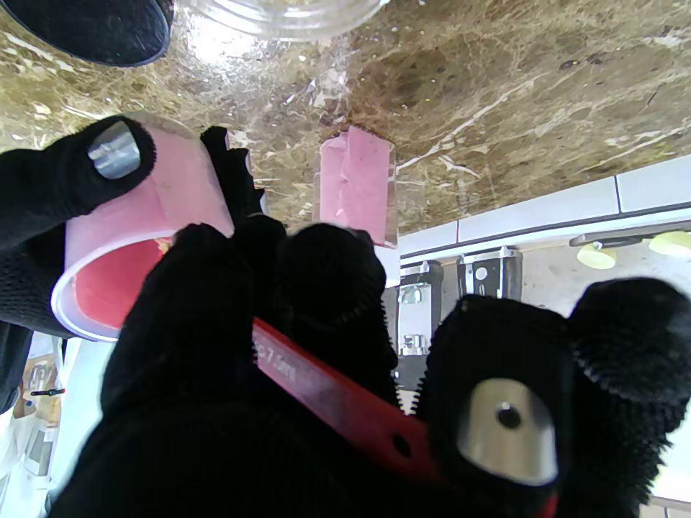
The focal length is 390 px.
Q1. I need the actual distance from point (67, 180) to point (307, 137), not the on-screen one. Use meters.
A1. ~0.269 m

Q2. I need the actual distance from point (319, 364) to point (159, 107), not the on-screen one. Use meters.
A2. ~0.312 m

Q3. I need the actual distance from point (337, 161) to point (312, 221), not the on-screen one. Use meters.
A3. ~0.225 m

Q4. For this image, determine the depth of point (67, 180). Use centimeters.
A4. ~11.3 cm

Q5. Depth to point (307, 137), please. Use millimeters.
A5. ~362 mm

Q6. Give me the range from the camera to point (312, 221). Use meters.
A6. ~0.562 m

